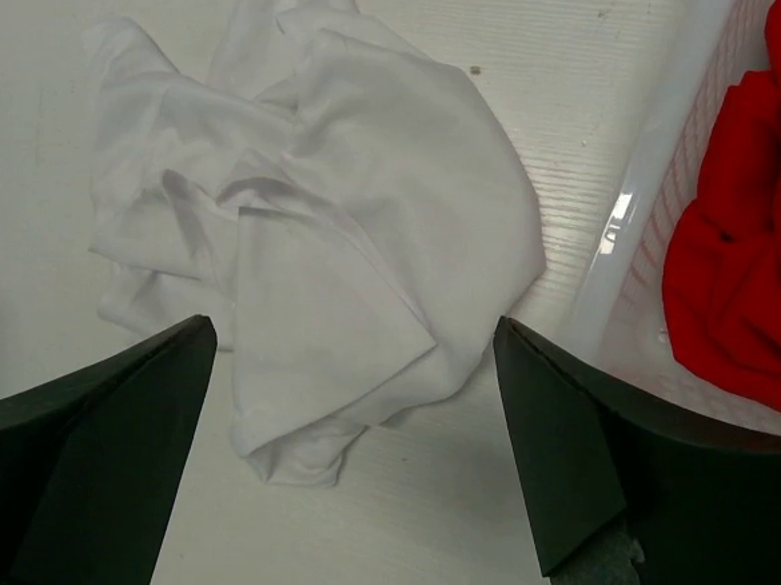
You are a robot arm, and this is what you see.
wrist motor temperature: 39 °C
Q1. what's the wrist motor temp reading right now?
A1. The wrist motor is at 39 °C.

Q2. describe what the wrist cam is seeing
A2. A crumpled white cloth lies on a pale surface between two dark gripper fingers, with a white plastic container holding red fabric on the right.

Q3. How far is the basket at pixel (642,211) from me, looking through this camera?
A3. 180 millimeters

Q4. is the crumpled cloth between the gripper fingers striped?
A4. No, it's plain white with no stripes.

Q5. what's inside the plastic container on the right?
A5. Some red fabric is in the container.

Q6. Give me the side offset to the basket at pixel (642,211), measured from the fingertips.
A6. 99 millimeters to the right

